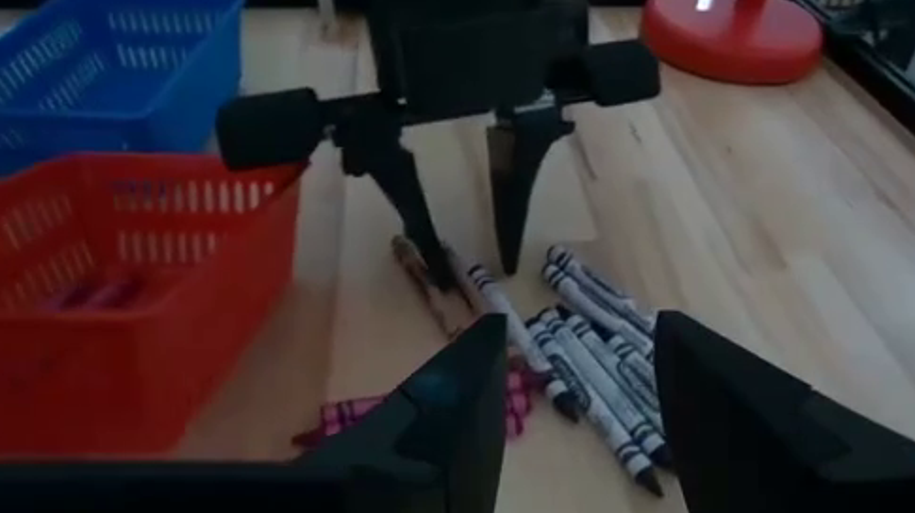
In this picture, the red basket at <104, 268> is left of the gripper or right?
left
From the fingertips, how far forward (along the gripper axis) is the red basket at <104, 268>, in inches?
6.5 in
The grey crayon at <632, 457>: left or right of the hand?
right
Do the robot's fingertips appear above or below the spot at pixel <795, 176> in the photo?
below
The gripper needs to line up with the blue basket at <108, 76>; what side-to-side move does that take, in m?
0.291 m left
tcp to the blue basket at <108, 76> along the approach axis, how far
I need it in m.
0.321 m
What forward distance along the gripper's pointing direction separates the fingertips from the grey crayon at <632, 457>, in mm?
90 mm
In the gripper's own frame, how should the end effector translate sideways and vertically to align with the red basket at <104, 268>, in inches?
8.2 in left, 2.3 in down
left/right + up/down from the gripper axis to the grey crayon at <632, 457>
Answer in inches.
1.2 in right, 4.1 in down
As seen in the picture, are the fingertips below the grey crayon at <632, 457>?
no
